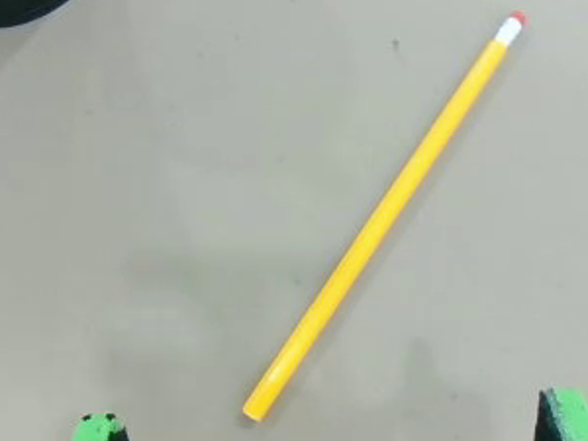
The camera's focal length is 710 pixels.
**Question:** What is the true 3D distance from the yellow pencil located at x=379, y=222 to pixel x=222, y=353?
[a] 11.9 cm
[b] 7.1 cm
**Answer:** b

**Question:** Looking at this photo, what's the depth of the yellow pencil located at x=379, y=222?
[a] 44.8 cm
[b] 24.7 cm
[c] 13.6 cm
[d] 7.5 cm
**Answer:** b

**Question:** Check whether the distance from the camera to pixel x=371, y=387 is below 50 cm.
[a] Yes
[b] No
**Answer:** a

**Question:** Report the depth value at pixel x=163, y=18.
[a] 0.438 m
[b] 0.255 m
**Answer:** b

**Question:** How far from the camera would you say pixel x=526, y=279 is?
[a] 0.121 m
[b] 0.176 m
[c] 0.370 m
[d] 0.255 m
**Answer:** d

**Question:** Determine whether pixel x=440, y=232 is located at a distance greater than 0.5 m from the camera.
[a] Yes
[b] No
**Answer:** b

